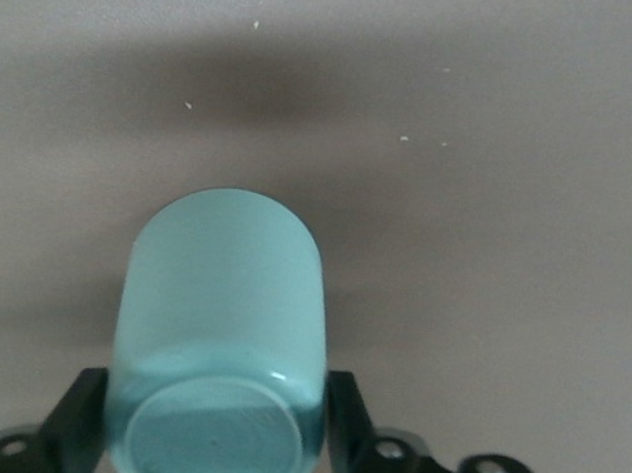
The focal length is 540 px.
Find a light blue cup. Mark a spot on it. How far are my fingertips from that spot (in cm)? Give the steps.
Where the fingertips would meet: pixel (222, 396), depth ≈ 16.4 cm
Light blue cup: pixel (215, 419), depth ≈ 12.9 cm
Ahead = object depth - fingertip depth = 12.9 - 16.4 = -3.5 cm
Right of the fingertips ≈ 0.1 cm
Down from the fingertips ≈ -0.7 cm
Distance = √(ahead² + right² + down²) = √((-3.5)² + 0.1² + (-0.7)²) = 3.6 cm
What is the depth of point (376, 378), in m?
0.227
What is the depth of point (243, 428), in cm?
13.0
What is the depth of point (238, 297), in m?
0.143
